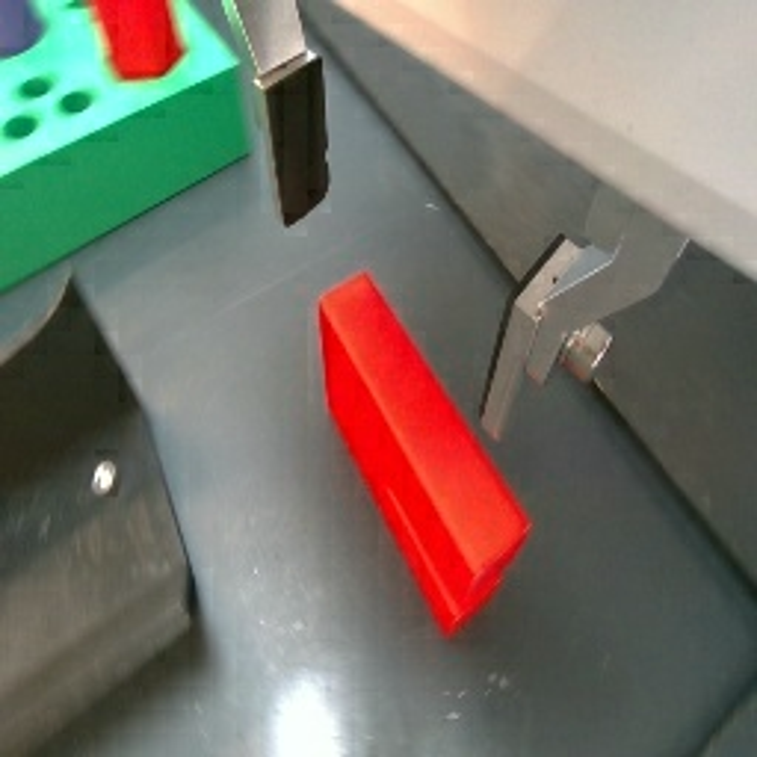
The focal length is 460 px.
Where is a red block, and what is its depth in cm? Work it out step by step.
Location: (140, 36)
Endpoints: (107, 43), (172, 26)
Size in pixels = √((172 - 107)² + (43 - 26)²) = 67 px
Actual size ≈ 3.9 cm
Distance from the camera = focal length × actual size / size in pixels = 460 × 3.9 / 67 = 26.8 cm
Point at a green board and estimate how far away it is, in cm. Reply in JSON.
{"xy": [84, 152], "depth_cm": 26.3}
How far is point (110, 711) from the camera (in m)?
0.178
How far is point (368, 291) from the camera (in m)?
0.189
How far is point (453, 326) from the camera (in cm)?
26.3
